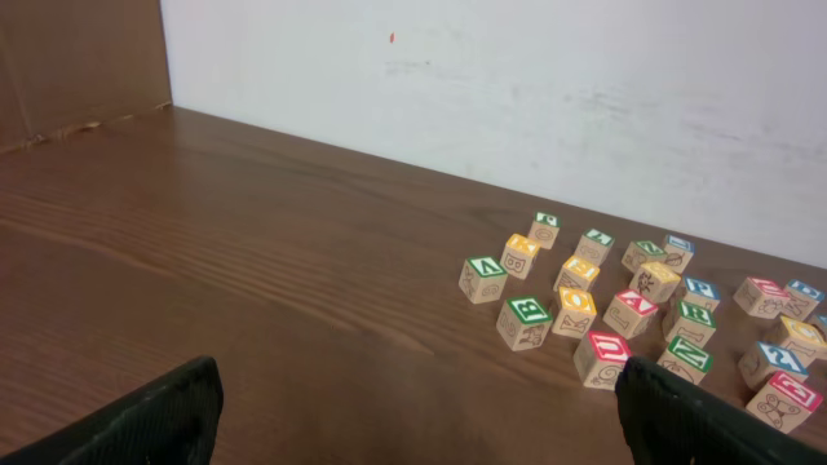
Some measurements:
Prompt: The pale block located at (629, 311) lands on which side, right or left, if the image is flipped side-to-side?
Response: left

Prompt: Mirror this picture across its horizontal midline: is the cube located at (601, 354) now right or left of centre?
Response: right

